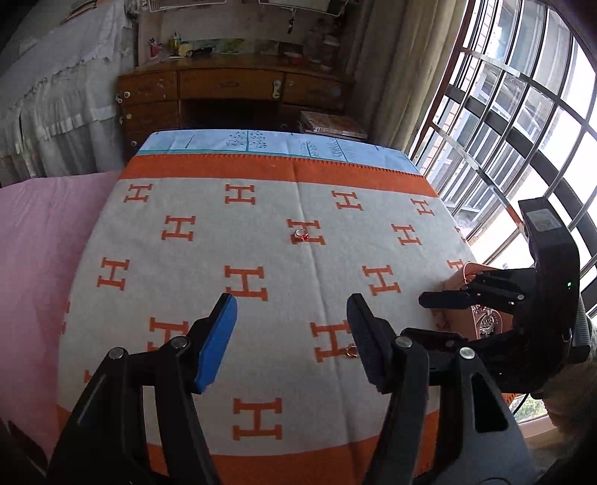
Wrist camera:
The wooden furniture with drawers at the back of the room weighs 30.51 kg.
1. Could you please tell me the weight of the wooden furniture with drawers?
30.51 kg
2. Which one is deeper in the image, the desk at pixel (x=231, y=89) or the surface at (x=407, y=182)?
That would be the desk at pixel (x=231, y=89).
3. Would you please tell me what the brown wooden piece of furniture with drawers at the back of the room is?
A wooden desk
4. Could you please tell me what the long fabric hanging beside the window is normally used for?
Blocking light and giving privacy
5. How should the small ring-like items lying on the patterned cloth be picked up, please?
Gently, with a precise pinch grip
6. What's the distance to the surface at (x=406, y=111) from the camera position?
Its depth is about 62.6 cm.
